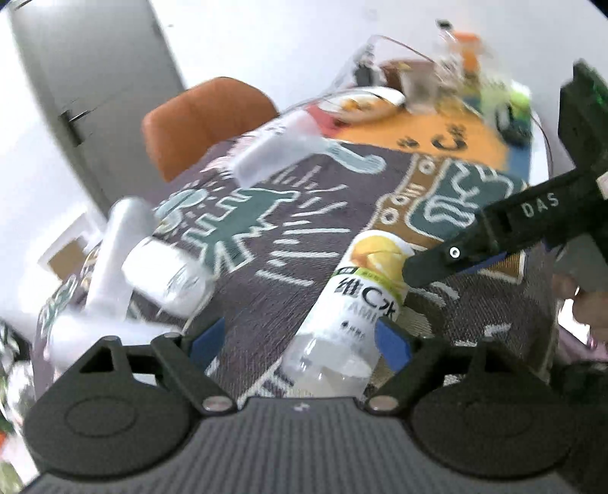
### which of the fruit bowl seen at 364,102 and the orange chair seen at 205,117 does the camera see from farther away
the orange chair

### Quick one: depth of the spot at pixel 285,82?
approximately 1.079 m

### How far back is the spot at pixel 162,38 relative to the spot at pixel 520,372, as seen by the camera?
approximately 1.165 m

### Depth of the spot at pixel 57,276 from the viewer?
approximately 1.188 m

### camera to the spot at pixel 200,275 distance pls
approximately 0.279 m

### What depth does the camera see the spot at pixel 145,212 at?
approximately 0.378 m

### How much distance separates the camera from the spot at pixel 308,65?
approximately 0.944 m

